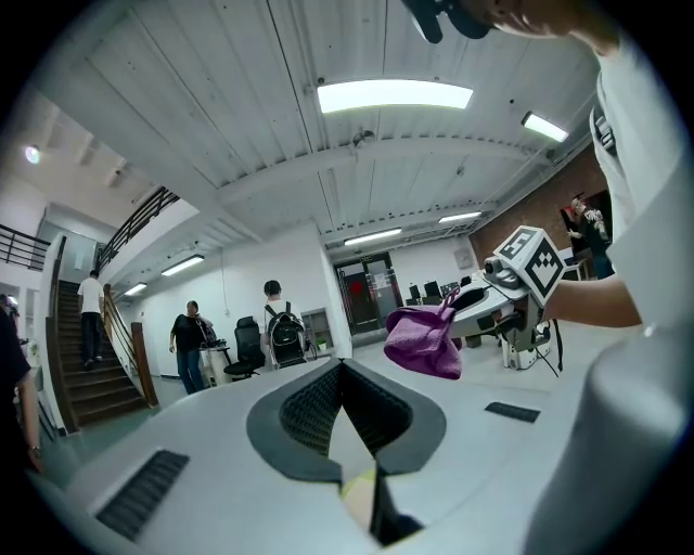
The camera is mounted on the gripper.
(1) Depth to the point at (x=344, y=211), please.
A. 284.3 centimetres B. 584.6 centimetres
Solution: A
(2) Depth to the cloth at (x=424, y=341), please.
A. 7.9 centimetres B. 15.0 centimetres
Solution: B
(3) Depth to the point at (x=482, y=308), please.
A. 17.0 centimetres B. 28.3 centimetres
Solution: A
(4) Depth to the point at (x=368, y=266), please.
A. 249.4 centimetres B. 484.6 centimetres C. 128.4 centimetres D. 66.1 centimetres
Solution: B
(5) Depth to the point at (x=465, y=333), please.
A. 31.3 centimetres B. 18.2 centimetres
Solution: B
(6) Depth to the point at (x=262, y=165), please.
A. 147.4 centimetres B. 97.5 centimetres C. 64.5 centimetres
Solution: A
